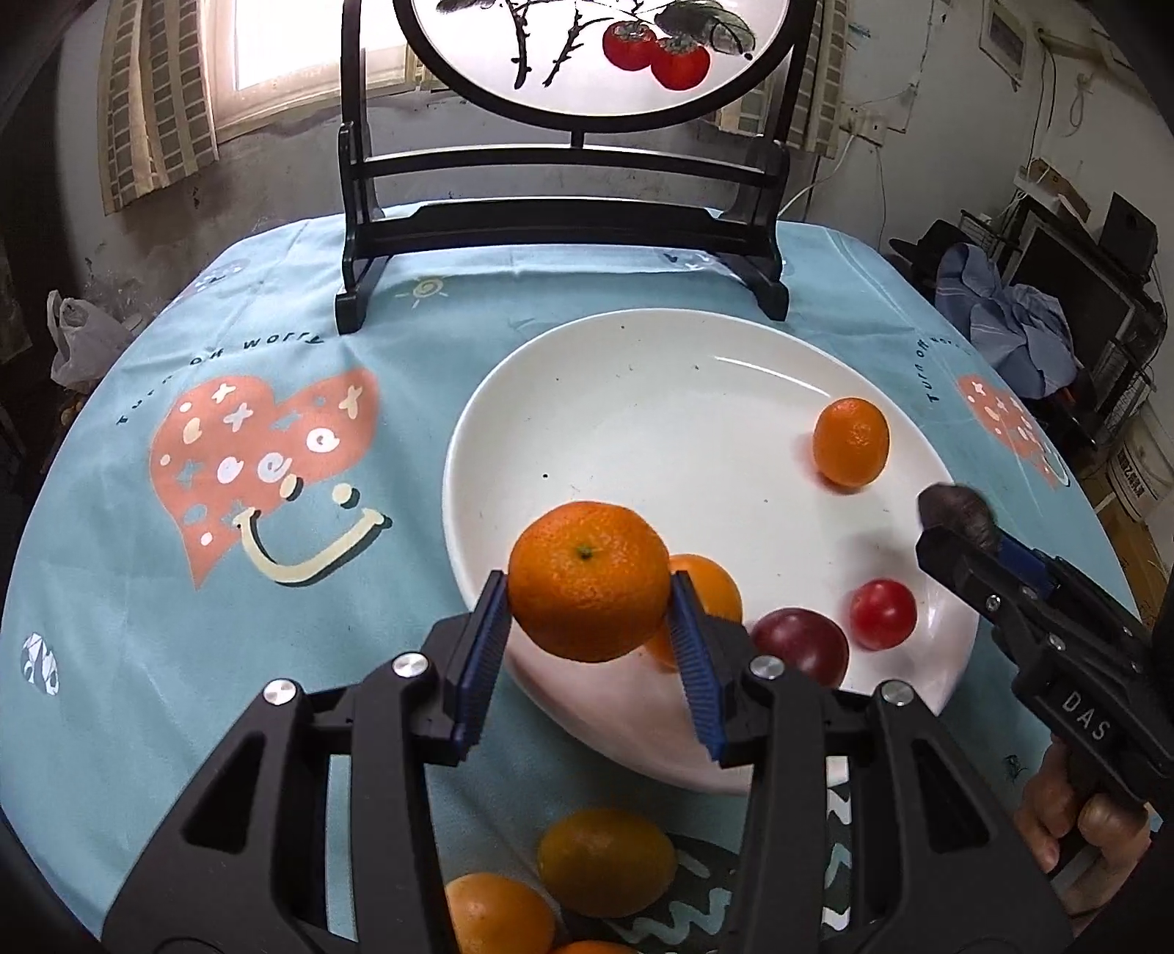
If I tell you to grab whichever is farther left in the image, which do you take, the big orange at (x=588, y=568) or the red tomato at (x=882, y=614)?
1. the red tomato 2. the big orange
2. the big orange
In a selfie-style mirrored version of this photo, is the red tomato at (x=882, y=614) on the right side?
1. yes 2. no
2. no
